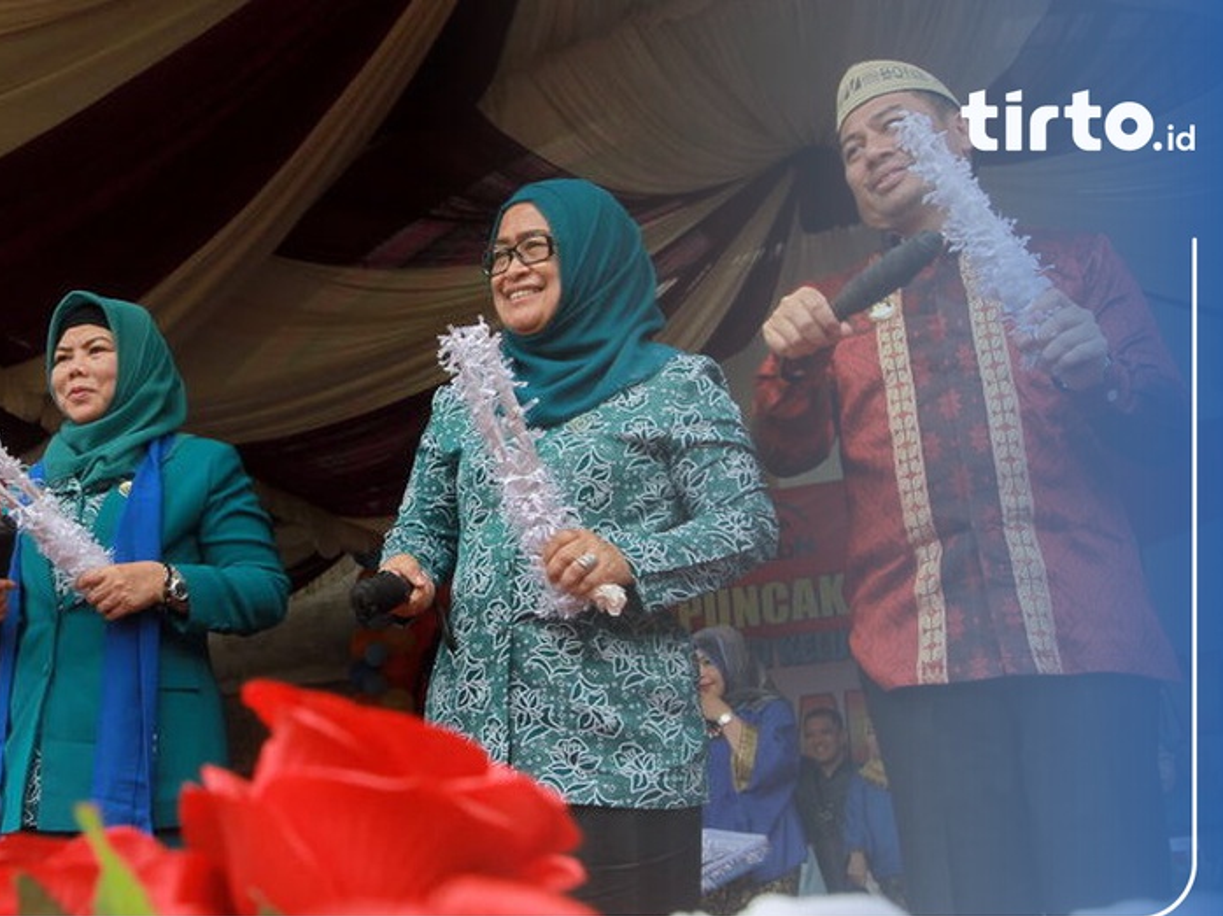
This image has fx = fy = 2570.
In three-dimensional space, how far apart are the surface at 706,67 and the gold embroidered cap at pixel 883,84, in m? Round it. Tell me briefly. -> roughly 0.6 m
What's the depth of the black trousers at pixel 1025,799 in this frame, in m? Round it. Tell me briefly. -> Estimated at 3.5 m.
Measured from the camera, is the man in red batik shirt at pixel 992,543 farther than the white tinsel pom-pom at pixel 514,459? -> no
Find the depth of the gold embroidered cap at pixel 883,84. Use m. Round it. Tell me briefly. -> Approximately 3.6 m.
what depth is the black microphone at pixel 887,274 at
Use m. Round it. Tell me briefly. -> 3.8 m from the camera.
